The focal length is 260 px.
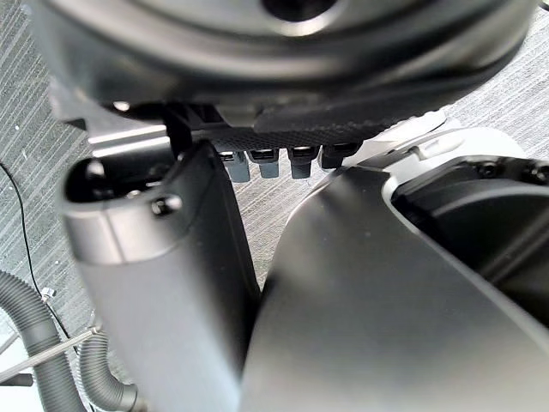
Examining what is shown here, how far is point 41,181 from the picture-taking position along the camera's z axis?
32.78 inches

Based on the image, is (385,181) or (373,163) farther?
(373,163)

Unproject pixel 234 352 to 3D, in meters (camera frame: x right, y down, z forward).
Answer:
(-0.010, 0.034, 0.061)

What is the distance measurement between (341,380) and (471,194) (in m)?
0.063

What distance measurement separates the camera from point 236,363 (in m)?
0.061

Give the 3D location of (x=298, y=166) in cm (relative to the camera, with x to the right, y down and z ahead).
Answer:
(1.1, -2.3, 13.7)

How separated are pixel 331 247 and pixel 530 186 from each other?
5.6 cm

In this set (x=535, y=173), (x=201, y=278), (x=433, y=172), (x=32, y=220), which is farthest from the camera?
(x=32, y=220)

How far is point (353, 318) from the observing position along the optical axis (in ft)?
0.183

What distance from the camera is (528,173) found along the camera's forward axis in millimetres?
78

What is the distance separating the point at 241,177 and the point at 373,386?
111 mm

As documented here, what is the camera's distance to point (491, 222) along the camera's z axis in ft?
0.229

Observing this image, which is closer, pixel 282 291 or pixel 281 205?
pixel 282 291

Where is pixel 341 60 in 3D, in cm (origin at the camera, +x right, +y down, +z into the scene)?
(1.1, -2.6, 4.4)

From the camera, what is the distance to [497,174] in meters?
0.083

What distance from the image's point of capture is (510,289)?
0.062 metres

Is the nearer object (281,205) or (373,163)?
(373,163)

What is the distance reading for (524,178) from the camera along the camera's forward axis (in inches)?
3.09

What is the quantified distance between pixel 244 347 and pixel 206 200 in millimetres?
37

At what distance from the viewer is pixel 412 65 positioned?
4.5 centimetres

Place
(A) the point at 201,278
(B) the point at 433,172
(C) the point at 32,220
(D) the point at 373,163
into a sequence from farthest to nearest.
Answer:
1. (C) the point at 32,220
2. (D) the point at 373,163
3. (B) the point at 433,172
4. (A) the point at 201,278

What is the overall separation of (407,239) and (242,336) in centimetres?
4.8

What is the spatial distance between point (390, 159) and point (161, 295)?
13.4 cm
